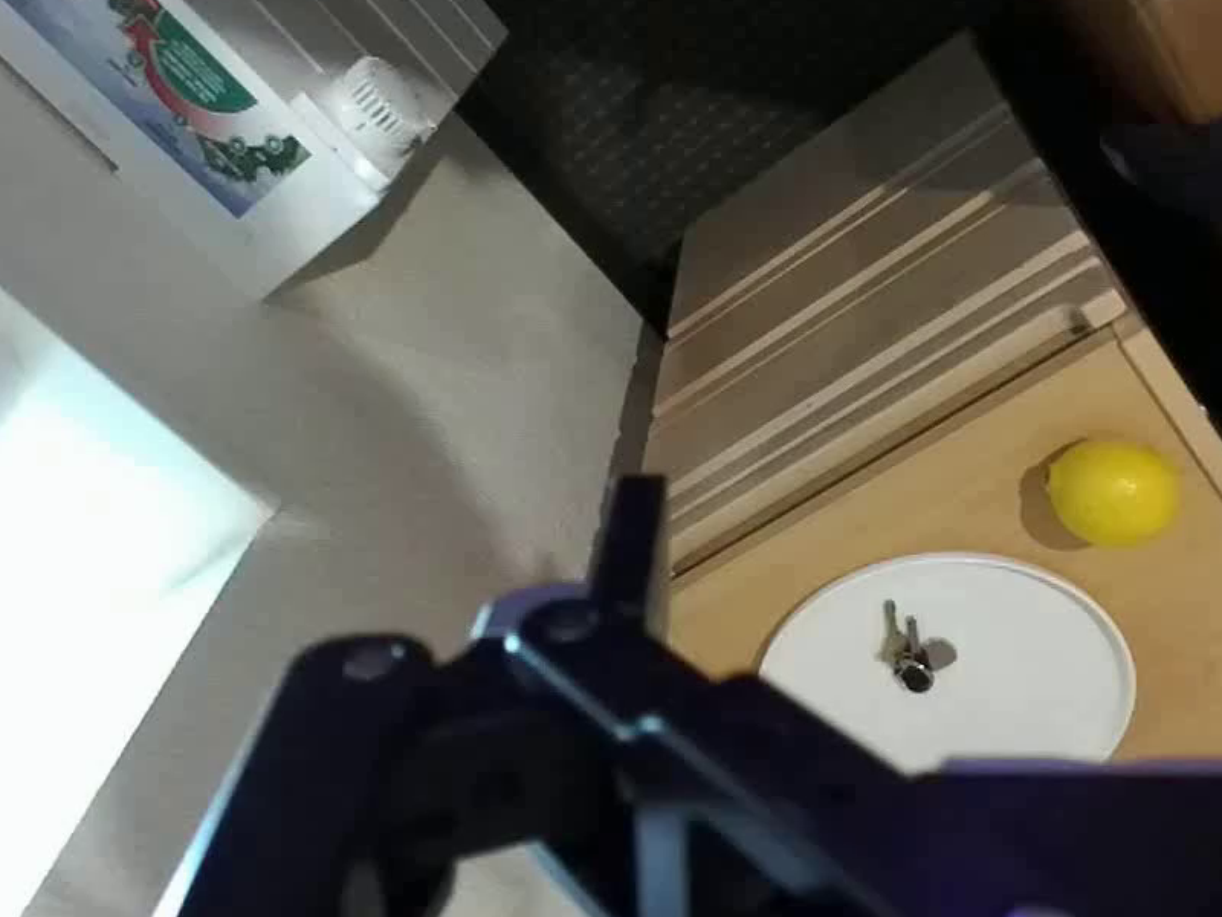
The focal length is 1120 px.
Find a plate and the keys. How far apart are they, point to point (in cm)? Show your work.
Plate: pixel (1037, 657), depth ≈ 78.4 cm
Keys: pixel (908, 653), depth ≈ 76.8 cm
Offset in the image plane ≈ 9.3 cm
Depth offset = 78.4 - 76.8 = 1.6 cm
Total distance = √(offset in the image plane² + depth offset²) = √(9.3² + 1.6²) = 9.4 cm
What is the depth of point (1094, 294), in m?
0.69
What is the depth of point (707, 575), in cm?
75.8
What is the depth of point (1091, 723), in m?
0.81
